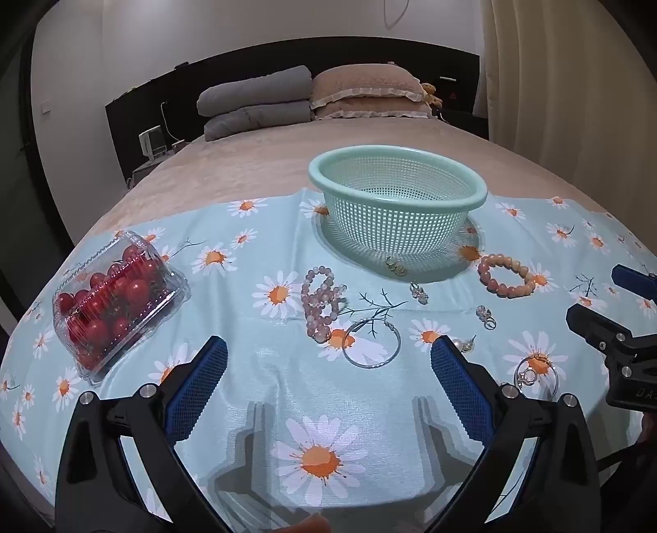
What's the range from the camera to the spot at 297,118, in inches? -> 45.8 in
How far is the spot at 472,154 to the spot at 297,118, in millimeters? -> 945 mm
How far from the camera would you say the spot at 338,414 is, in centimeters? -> 14.1 cm
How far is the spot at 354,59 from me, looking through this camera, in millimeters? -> 1268 mm
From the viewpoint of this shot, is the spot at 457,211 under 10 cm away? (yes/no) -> no
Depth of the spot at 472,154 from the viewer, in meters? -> 0.569 m
